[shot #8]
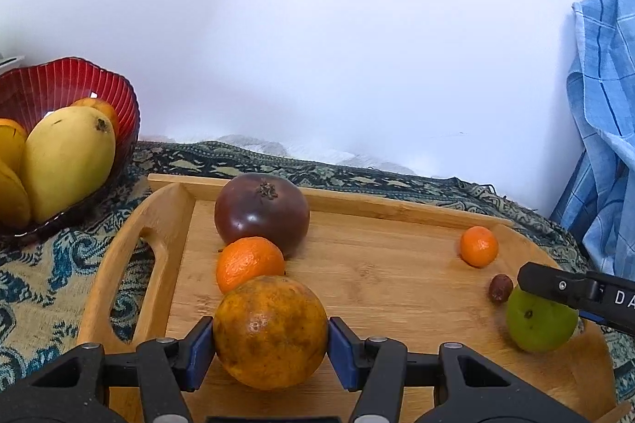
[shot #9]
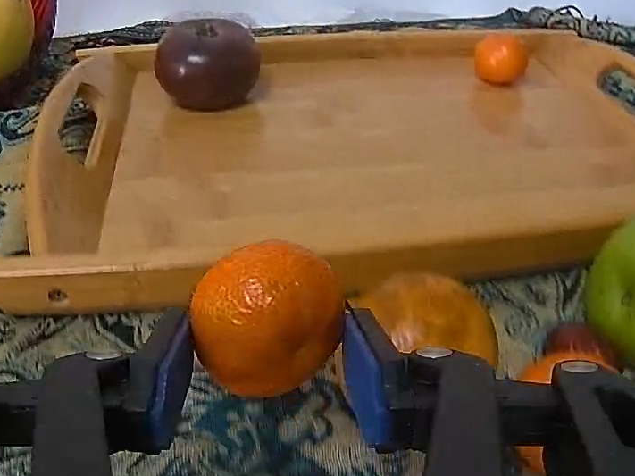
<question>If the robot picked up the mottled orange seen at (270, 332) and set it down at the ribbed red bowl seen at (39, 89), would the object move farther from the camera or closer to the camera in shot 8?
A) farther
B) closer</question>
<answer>A) farther</answer>
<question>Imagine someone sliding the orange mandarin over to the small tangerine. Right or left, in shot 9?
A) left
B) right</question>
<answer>B) right</answer>
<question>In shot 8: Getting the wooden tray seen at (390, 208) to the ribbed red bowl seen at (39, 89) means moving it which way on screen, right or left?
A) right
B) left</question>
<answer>B) left</answer>
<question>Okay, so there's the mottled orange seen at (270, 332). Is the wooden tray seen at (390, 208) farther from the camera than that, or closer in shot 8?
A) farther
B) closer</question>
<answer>A) farther</answer>
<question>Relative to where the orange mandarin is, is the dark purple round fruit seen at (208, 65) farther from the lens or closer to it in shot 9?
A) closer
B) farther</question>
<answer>B) farther</answer>
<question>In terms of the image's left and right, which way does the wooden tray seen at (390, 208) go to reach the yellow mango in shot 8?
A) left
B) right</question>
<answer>A) left</answer>
